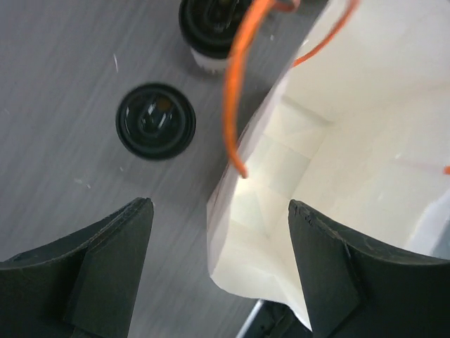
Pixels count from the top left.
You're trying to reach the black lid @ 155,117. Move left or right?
Left
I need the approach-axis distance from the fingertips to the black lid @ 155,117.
About 156 millimeters
